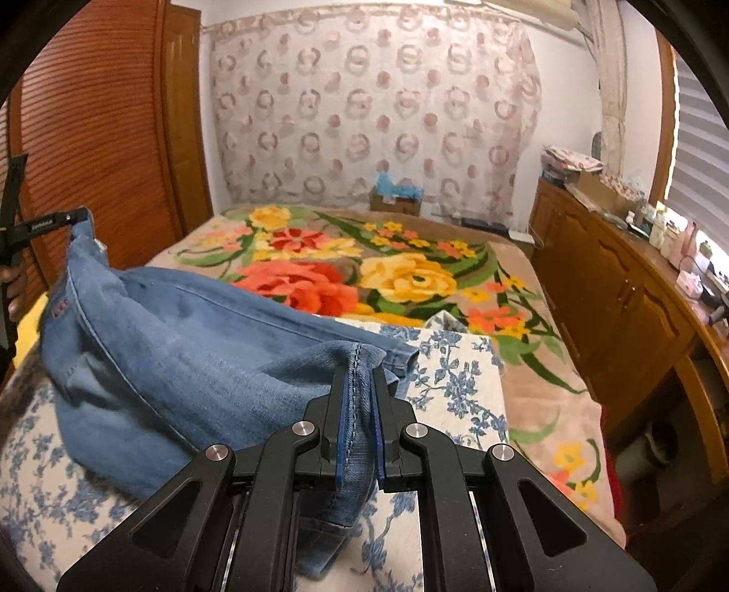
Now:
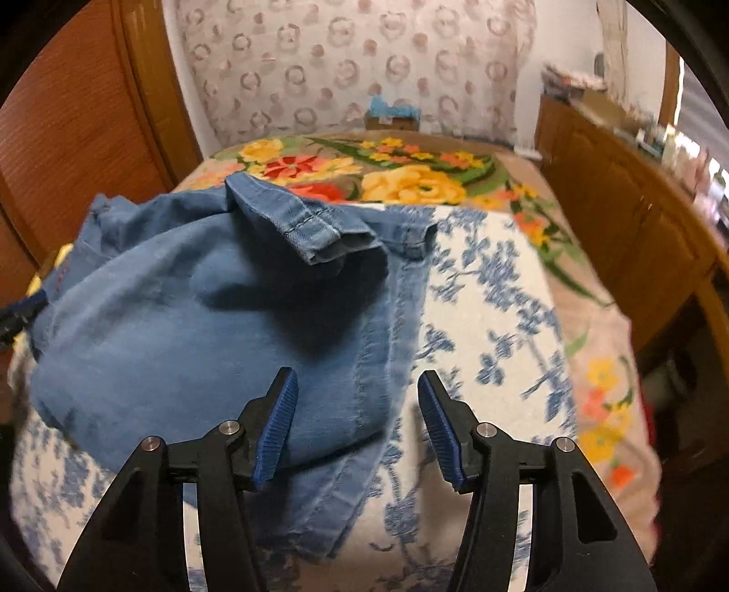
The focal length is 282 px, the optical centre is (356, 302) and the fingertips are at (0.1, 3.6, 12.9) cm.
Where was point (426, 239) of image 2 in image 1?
[409, 363]
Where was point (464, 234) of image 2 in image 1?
[440, 355]
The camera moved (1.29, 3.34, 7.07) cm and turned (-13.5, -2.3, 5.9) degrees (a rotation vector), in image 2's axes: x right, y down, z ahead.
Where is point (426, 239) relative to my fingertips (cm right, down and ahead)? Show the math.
Same point in image 1: (409, 363)
Lens distortion: too large to triangulate
Estimated depth ≈ 19.2 cm
Right of the camera ≈ 4.9 cm
Down from the camera ≈ -4.4 cm
Offset = (right, down, depth) - fingertips = (4.9, -4.4, 19.2) - (0.1, 3.6, 12.9) = (4.8, -8.0, 6.3) cm
Between the fingers? no
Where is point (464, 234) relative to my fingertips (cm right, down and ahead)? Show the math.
Same point in image 1: (440, 355)
Lens distortion: too large to triangulate
Estimated depth ≈ 21.3 cm
Right of the camera ≈ 8.8 cm
Down from the camera ≈ -5.5 cm
Offset = (right, down, depth) - fingertips = (8.8, -5.5, 21.3) - (0.1, 3.6, 12.9) = (8.7, -9.1, 8.4) cm
Between the fingers? no
